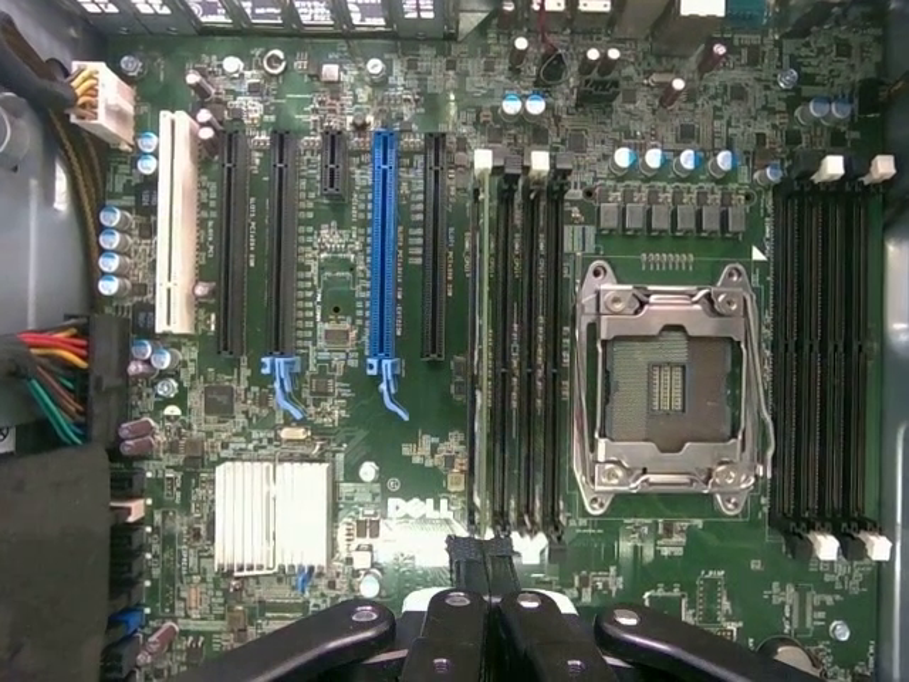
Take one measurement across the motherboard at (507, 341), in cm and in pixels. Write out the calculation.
True span ≈ 30.4 cm
Edge pixels: (134, 341), (878, 341)
Apparent span = 878 − 134 = 744 px
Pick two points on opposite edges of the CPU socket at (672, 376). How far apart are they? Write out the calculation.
True span ≈ 8.2 cm
Edge pixels: (672, 287), (672, 492)
Apparent span = 492 − 287 = 205 px
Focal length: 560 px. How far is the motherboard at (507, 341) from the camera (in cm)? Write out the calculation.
Depth = focal length × true span ÷ apparent span = 560 × 30.4 ÷ 744 = 22.9 cm
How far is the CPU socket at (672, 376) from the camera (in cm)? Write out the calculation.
Depth = focal length × true span ÷ apparent span = 560 × 8.2 ÷ 205 = 22.4 cm
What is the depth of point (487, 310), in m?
0.227
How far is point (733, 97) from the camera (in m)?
0.231
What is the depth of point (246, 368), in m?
0.228
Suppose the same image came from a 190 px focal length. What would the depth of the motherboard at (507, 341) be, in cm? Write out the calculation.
Depth = focal length × true span ÷ apparent span = 190 × 30.4 ÷ 744 = 7.8 cm
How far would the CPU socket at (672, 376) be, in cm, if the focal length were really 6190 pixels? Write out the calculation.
Depth = focal length × true span ÷ apparent span = 6190 × 8.2 ÷ 205 = 247.6 cm
